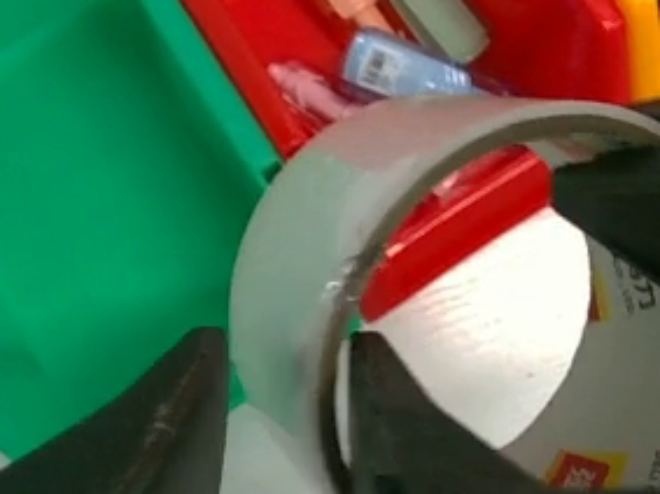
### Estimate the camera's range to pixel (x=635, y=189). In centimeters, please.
14.5

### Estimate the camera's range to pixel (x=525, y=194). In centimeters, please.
32.8

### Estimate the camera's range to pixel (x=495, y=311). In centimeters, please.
35.9

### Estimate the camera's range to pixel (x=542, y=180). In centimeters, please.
32.8

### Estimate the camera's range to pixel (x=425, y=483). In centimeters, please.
8.3

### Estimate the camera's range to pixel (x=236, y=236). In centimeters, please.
35.3

